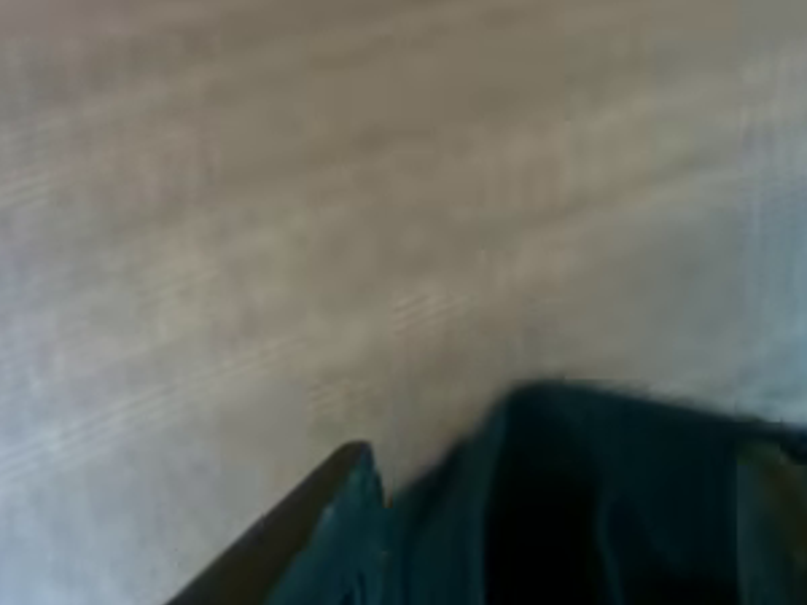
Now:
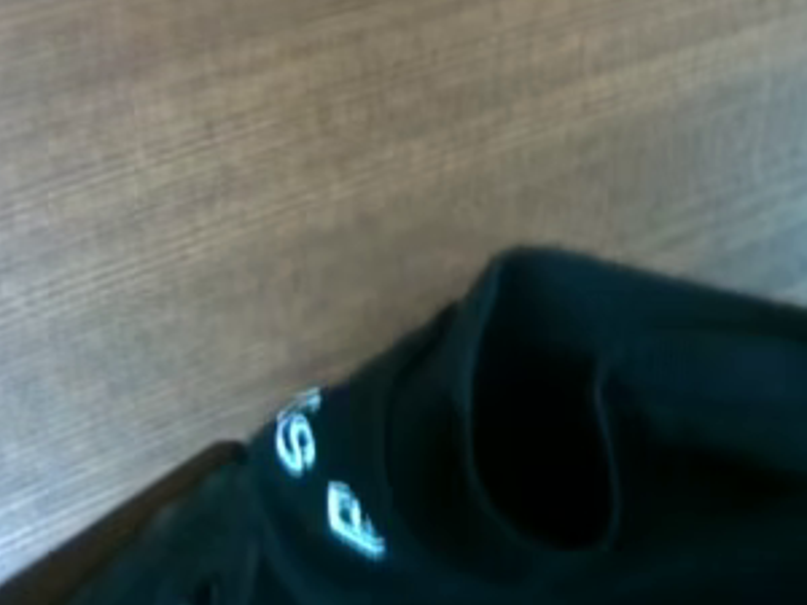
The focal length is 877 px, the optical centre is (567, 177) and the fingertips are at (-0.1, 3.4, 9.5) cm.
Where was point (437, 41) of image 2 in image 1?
[445, 185]
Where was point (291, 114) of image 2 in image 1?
[311, 256]
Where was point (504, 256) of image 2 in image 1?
[514, 387]
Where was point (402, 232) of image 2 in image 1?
[418, 364]
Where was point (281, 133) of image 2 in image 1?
[301, 274]
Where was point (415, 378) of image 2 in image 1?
[430, 520]
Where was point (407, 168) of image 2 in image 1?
[422, 301]
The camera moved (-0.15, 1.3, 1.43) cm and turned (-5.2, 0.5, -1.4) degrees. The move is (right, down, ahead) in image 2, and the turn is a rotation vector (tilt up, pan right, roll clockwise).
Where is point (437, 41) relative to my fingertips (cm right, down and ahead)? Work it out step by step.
Same point in image 1: (445, 185)
Lens distortion: small
Without the rotation = (445, 185) rotated by (5.2, -0.5, 1.4) degrees = (438, 102)
Shift in y = 102 - 41 = 61 px
Pixels from centre = 102 - 177 = -75 px
Depth = (focal length * move down - pixels from centre * move ahead) / shift = (877 * 1.3 - (-75) * 1.43) / 61 = (1140.1 - (-107.25)) / 61 = 1247.35 / 61 = 20.4 cm
Right of the camera = (x - centre x) * depth / focal length = (437 - 567) * 20.4 / 877 = -3.0 cm
Down from the camera = (y - centre y) * depth / focal length = (41 - 177) * 20.4 / 877 = -3.2 cm
From the fingertips = (right, down, depth) - fingertips = (-3.0, -3.2, 20.4) - (-0.1, 3.4, 9.5) = (-2.9, -6.6, 10.9) cm
Between the fingers? no
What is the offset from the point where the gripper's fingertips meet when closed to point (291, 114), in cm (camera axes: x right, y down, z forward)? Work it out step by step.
Same point in image 1: (311, 256)
Lens distortion: small
Without the rotation = (311, 256) rotated by (5.2, -0.5, 1.4) degrees = (303, 170)
Shift in y = 170 - 114 = 56 px
Pixels from centre = 170 - 177 = -7 px
Depth = (focal length * move down - pixels from centre * move ahead) / shift = (877 * 1.3 - (-7) * 1.43) / 56 = (1140.1 - (-10.01)) / 56 = 1150.11 / 56 = 20.5 cm
Right of the camera = (x - centre x) * depth / focal length = (291 - 567) * 20.5 / 877 = -6.5 cm
Down from the camera = (y - centre y) * depth / focal length = (114 - 177) * 20.5 / 877 = -1.5 cm
From the fingertips = (right, down, depth) - fingertips = (-6.5, -1.5, 20.5) - (-0.1, 3.4, 9.5) = (-6.4, -4.9, 11.0) cm
Between the fingers? no
